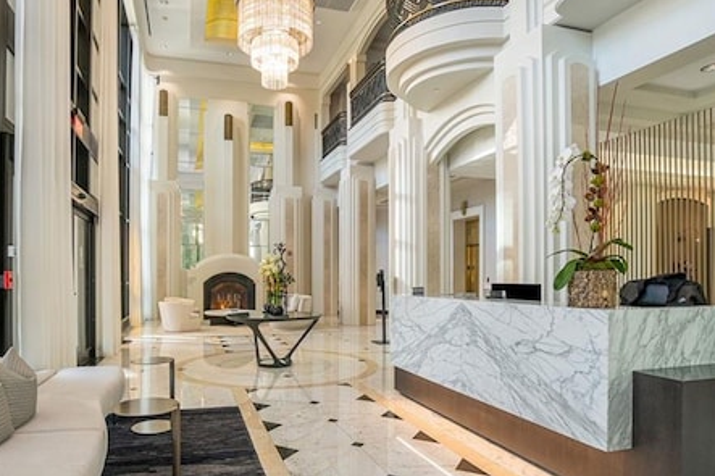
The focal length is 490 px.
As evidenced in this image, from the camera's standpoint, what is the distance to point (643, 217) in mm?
5501

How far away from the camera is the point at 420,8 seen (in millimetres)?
6597

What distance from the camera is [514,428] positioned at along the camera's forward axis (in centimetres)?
341

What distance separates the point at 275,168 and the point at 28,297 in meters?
10.1

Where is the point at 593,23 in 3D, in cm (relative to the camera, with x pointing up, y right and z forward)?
(220, 242, 550)

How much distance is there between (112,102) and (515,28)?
5.75 metres

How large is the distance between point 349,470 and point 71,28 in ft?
19.4

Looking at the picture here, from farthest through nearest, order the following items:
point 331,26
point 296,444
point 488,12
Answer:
point 331,26, point 488,12, point 296,444

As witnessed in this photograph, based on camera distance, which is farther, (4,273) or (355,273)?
(355,273)

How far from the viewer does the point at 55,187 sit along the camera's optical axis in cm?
417

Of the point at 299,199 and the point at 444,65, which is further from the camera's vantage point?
the point at 299,199

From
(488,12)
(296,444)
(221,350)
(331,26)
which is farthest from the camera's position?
(331,26)

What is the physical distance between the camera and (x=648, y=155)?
5328 millimetres

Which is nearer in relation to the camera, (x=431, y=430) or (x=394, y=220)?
(x=431, y=430)

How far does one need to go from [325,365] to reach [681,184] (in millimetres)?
4539

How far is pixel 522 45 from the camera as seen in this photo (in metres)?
5.78

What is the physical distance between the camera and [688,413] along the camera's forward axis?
235cm

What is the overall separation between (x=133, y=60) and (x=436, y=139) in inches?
289

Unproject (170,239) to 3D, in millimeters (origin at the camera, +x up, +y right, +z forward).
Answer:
(-56, -4745, 12187)

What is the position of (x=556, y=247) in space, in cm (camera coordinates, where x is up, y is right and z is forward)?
(-12, 214, 551)

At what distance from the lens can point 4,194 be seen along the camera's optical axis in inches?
153

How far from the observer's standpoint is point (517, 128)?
580 centimetres

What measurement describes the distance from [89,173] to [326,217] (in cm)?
715
